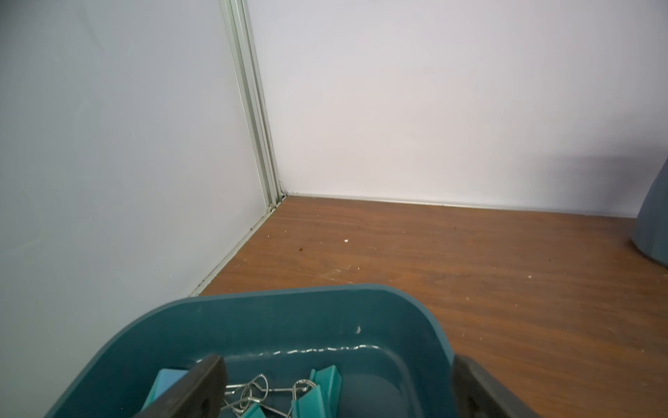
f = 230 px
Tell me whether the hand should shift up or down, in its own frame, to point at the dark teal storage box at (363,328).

down

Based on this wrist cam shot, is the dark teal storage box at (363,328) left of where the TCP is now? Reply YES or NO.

NO

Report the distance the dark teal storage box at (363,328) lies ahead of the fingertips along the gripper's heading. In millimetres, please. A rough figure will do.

92

